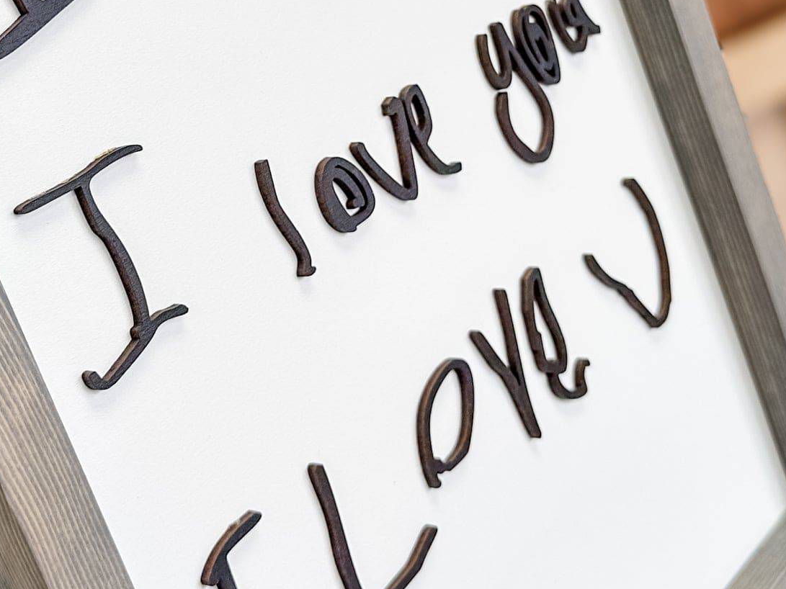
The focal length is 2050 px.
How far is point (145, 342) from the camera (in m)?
0.51
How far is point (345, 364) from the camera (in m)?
0.54
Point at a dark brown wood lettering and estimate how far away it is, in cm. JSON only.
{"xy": [119, 262], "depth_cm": 50.5}
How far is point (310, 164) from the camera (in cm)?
53.6
